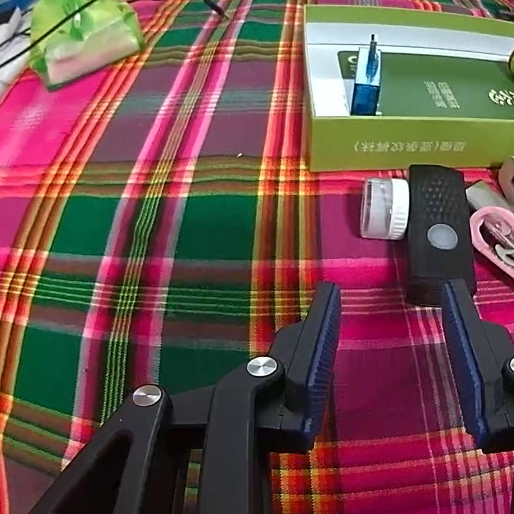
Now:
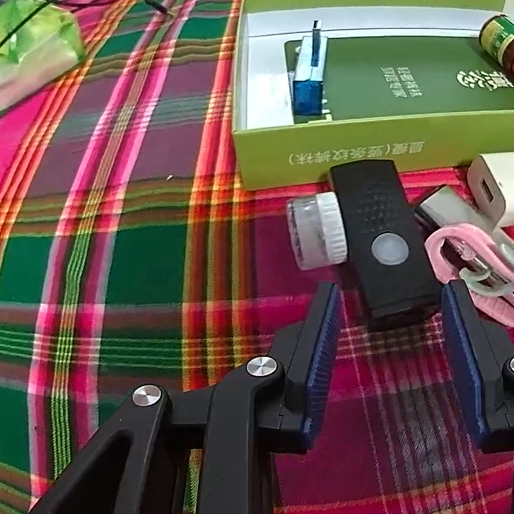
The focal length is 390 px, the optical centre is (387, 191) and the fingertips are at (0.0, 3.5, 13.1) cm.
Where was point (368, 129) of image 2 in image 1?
[422, 126]
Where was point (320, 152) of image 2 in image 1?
[381, 143]
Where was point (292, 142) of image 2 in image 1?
[359, 132]
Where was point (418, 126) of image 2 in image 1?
[461, 127]
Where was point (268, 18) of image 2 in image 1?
[323, 29]
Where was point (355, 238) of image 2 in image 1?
[415, 218]
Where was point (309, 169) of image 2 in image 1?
[370, 156]
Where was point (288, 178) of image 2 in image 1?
[351, 163]
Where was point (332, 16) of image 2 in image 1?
[381, 32]
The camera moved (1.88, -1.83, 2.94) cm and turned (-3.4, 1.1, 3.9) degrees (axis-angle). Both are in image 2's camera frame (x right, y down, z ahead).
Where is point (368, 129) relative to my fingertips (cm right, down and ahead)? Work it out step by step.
Same point in image 1: (422, 126)
Lens distortion: small
Corrected for the turn = (422, 126) rotated by (3.4, -1.1, -3.9) degrees = (410, 100)
Shift in x = 410 - 368 = 42 px
Pixels from centre = 410 - 387 = 23 px
Depth = (focal length * move right - pixels from centre * move ahead) / shift = (390 * 1.88 - 23 * 2.94) / 42 = (733.2 - 67.62) / 42 = 665.58 / 42 = 15.8 cm
Right of the camera = (x - centre x) * depth / focal length = (368 - 387) * 15.8 / 390 = -0.8 cm
Down from the camera = (y - centre y) * depth / focal length = (129 - 191) * 15.8 / 390 = -2.5 cm
From the fingertips = (right, down, depth) - fingertips = (-0.8, -2.5, 15.8) - (0.0, 3.5, 13.1) = (-0.8, -6.0, 2.7) cm
Between the fingers? no
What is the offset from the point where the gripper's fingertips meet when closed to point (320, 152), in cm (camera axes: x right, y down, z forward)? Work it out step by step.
Same point in image 1: (381, 143)
Lens distortion: small
Corrected for the turn = (381, 143) rotated by (3.4, -1.1, -3.9) degrees = (369, 120)
Shift in x = 369 - 320 = 49 px
Pixels from centre = 369 - 387 = -18 px
Depth = (focal length * move right - pixels from centre * move ahead) / shift = (390 * 1.88 - (-18) * 2.94) / 49 = (733.2 - (-52.92)) / 49 = 786.12 / 49 = 16.0 cm
Right of the camera = (x - centre x) * depth / focal length = (320 - 387) * 16.0 / 390 = -2.7 cm
Down from the camera = (y - centre y) * depth / focal length = (152 - 191) * 16.0 / 390 = -1.6 cm
From the fingertips = (right, down, depth) - fingertips = (-2.7, -1.6, 16.0) - (0.0, 3.5, 13.1) = (-2.7, -5.1, 2.9) cm
Between the fingers? no
